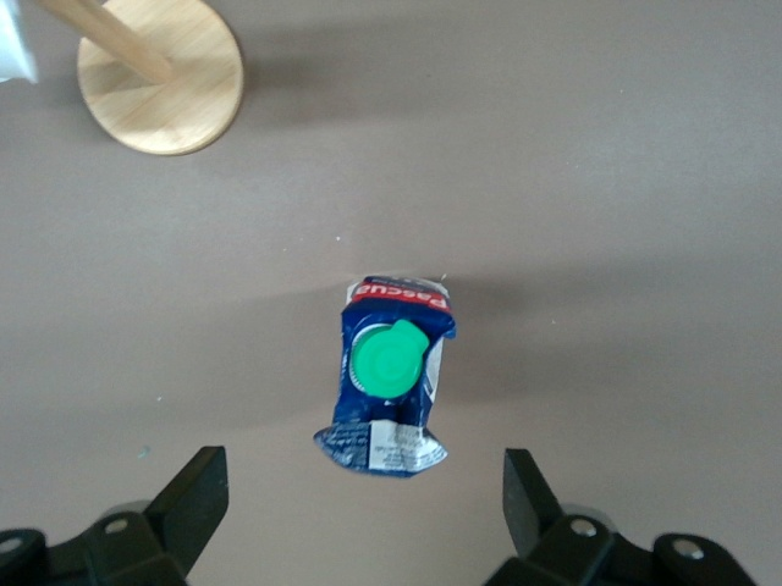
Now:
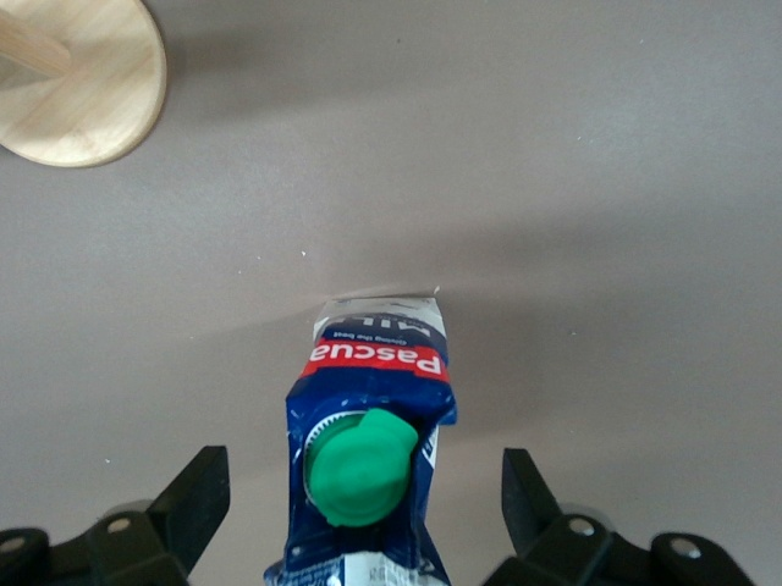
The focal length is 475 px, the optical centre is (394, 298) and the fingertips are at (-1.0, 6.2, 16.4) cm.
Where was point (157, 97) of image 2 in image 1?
[234, 104]
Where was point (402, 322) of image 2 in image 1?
[419, 282]
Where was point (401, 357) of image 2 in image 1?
[419, 296]
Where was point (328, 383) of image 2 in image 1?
[369, 306]
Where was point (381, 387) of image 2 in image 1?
[406, 311]
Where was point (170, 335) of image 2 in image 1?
[222, 296]
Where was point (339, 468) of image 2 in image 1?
[374, 357]
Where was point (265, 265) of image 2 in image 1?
[306, 245]
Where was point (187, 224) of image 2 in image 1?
[246, 207]
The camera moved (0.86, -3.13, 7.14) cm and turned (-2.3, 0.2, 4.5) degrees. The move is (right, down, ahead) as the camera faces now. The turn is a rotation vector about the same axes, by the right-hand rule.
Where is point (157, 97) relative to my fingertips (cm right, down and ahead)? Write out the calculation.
Same point in image 1: (234, 104)
Lens distortion: small
Corrected for the turn = (234, 104) rotated by (2.3, -0.2, -4.5) degrees = (214, 95)
Parallax in x = 214 − 157 = 57 px
Pixels from centre = 214 − 394 = -180 px
Depth = (focal length × move right − pixels from centre × move ahead) ÷ parallax = (475 × 0.86 − (-180) × 7.14) ÷ 57 = (408.5 − (-1285.2)) ÷ 57 = 1693.7 ÷ 57 = 29.7 cm
Right of the camera ≈ -15.0 cm
Down from the camera ≈ -12.8 cm
From the fingertips = (right, down, depth) − fingertips = (-15.0, -12.8, 29.7) − (-1.0, 6.2, 16.4) = (-14.0, -19.0, 13.3) cm
Would the fingertips close on that exact spot? no
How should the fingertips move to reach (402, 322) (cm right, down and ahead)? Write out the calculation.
Same point in image 1: (419, 282)
Lens distortion: small
Corrected for the turn = (419, 282) rotated by (2.3, -0.2, -4.5) degrees = (415, 261)
Parallax in y = 261 − 322 = -61 px
Pixels from centre = 261 − 298 = -37 px
Depth = (focal length × move down − pixels from centre × move ahead) ÷ parallax = (475 × (-3.13) − (-37) × 7.14) ÷ (-61) = (-1486.75 − (-264.18)) ÷ (-61) = -1222.57 ÷ (-61) = 20.0 cm
Right of the camera = (x − centre x) × depth ÷ focal length = (402 − 394) × 20.0 ÷ 475 = 0.3 cm
Down from the camera = (y − centre y) × depth ÷ focal length = (322 − 298) × 20.0 ÷ 475 = 1.0 cm
From the fingertips = (right, down, depth) − fingertips = (0.3, 1.0, 20.0) − (-1.0, 6.2, 16.4) = (1.3, -5.2, 3.6) cm
Would the fingertips close on that exact spot? no
